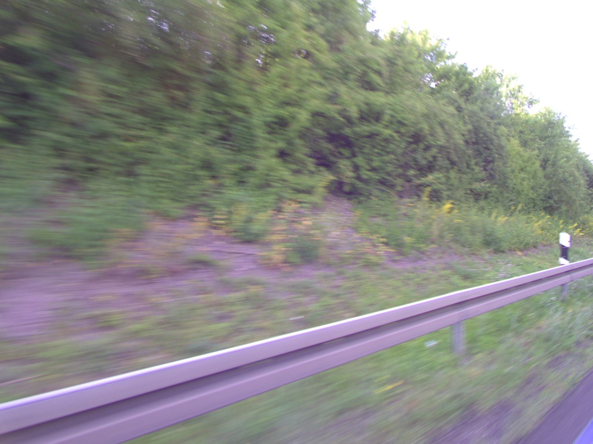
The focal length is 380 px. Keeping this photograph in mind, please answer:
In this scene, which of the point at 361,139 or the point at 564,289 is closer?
the point at 564,289

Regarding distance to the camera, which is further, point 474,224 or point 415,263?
point 474,224

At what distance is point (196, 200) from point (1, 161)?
8.69ft

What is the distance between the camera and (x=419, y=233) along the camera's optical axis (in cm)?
882

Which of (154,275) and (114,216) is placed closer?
(154,275)

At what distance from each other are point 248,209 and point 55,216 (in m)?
2.94

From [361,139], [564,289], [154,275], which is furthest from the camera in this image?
[361,139]

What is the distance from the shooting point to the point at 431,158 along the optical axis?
12.6 m

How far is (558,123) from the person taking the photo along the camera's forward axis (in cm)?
2312

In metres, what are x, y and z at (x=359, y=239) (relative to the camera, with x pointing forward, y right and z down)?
(8.04, 1.35, 0.36)

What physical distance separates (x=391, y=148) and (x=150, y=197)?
661 cm

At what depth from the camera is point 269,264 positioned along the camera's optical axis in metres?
5.98

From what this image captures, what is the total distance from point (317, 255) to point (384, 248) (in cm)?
224

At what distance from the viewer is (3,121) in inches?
214

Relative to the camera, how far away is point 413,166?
1169 cm

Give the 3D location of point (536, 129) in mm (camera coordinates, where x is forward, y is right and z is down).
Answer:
(23237, 15142, -5603)

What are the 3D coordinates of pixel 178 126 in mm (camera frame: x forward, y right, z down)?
(7453, -2290, -1792)

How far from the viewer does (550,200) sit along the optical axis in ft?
59.2

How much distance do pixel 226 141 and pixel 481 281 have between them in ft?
19.7

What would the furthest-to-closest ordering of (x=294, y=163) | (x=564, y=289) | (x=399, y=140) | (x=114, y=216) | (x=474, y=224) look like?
(x=474, y=224) > (x=399, y=140) > (x=294, y=163) > (x=564, y=289) > (x=114, y=216)

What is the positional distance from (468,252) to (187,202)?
287 inches

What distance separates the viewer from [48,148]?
6176mm

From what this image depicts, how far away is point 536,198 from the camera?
688 inches
